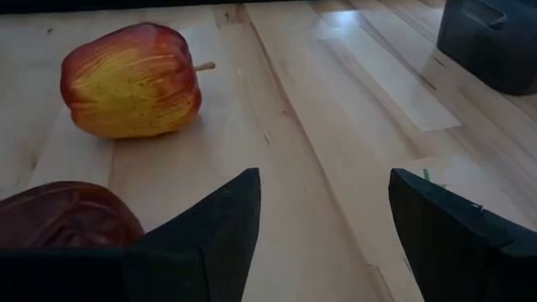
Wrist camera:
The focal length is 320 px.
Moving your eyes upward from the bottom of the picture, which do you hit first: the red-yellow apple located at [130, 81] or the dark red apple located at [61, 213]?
the dark red apple
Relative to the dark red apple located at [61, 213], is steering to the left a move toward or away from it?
toward
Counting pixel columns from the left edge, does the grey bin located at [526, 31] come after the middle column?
yes
